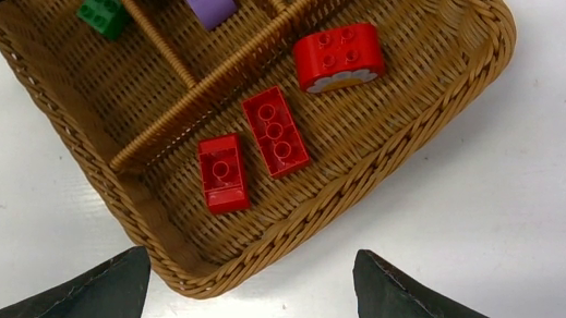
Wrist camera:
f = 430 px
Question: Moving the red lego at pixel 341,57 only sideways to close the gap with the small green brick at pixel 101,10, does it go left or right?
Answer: left

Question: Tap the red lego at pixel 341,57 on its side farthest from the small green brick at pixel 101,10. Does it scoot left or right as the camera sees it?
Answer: left

